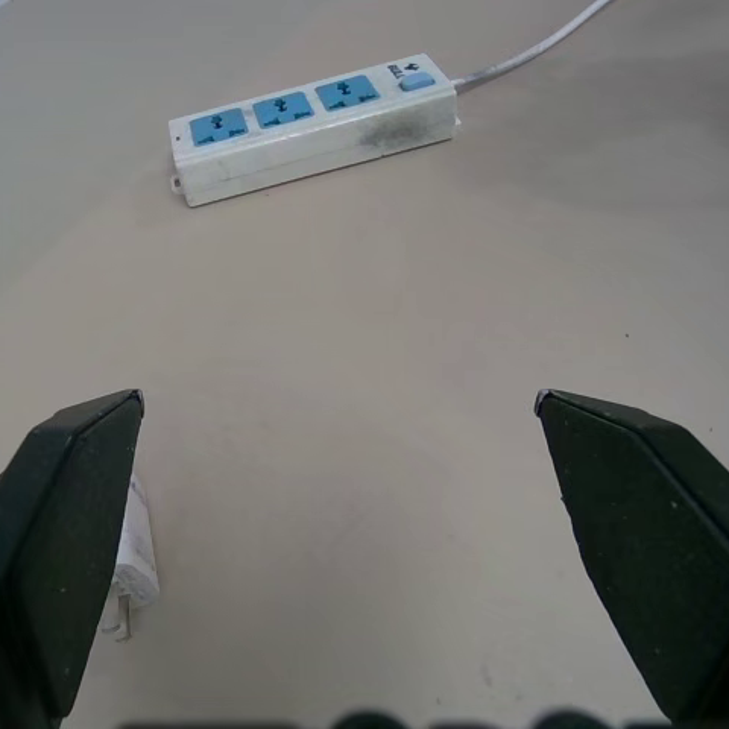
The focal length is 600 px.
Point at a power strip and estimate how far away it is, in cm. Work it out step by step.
Position in the image: (374, 113)
Endpoints: (175, 165), (454, 91)
Span in pixels = √((454 - 175)² + (165 - 91)²) = 289 px
Physical span ≈ 16.8 cm
Distance = focal length · physical span / span in pixels = 600 · 16.8 / 289 = 34.9 cm
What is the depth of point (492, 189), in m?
0.33
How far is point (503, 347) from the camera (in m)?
0.26
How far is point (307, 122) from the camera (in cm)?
34.6
